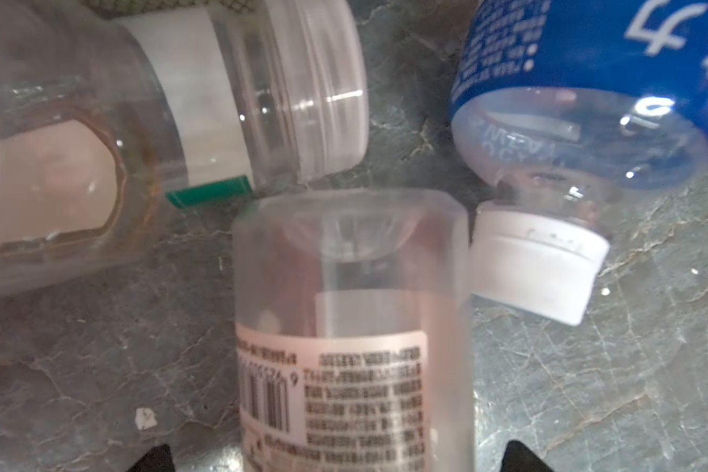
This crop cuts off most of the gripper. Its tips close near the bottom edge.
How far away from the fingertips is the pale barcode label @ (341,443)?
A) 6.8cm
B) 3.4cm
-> B
